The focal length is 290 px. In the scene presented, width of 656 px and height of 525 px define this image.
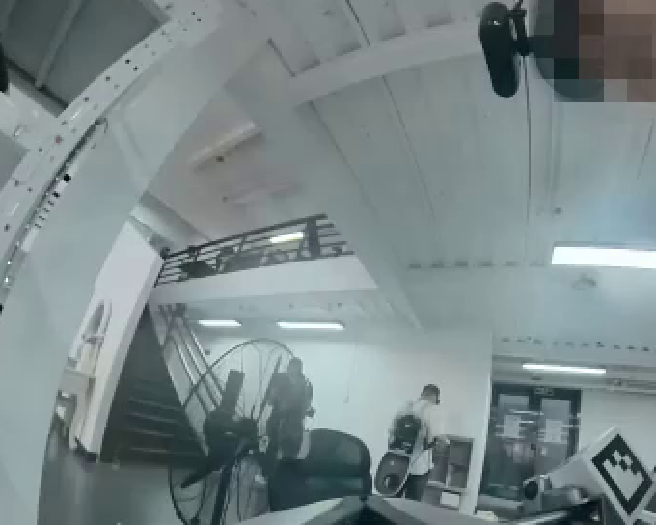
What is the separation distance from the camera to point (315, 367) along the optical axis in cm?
390.7

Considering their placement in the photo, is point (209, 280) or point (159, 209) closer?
point (209, 280)

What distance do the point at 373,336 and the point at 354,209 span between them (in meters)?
2.124

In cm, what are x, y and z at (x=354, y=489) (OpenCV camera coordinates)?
(8.7, 85.7, 88.7)

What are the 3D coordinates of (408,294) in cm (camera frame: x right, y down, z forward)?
(91.0, 34.2, 326.2)

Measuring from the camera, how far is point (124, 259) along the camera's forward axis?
3.280 m

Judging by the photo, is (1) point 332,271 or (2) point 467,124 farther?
(1) point 332,271

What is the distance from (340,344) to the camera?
3.965m

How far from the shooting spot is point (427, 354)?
339.8cm

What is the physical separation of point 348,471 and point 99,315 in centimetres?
331.4

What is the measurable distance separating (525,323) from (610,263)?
195.9cm

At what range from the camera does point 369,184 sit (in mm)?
2253

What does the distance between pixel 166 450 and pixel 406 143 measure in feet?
12.040

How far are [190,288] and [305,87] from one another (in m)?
4.089

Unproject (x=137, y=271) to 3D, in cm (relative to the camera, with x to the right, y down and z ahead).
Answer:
(-203.1, 0.0, 294.3)

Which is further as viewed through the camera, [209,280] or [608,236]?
[209,280]

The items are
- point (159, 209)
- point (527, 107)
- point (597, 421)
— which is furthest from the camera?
point (159, 209)

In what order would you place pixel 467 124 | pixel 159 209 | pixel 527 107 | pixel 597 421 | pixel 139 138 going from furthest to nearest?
pixel 159 209 > pixel 597 421 > pixel 467 124 > pixel 527 107 > pixel 139 138

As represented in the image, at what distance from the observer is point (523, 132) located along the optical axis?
1522 millimetres

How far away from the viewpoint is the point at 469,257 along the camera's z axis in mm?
2567

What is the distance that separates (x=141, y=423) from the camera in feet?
8.595

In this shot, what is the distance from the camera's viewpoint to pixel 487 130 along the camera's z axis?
1.608 m

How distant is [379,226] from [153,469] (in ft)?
10.653
